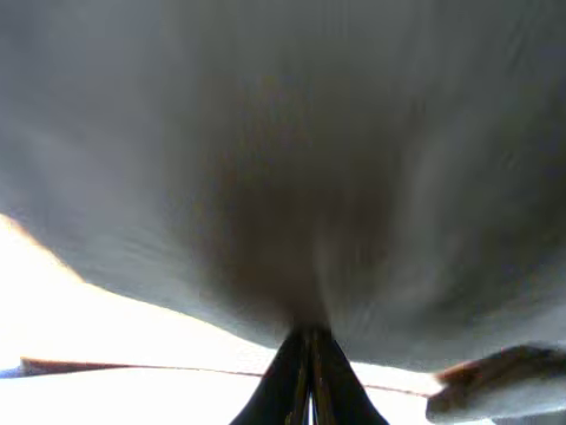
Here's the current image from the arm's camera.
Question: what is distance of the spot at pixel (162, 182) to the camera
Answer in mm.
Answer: approximately 115 mm

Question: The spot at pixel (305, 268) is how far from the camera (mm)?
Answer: approximately 133 mm

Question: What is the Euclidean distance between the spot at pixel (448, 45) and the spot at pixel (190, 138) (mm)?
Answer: approximately 67 mm

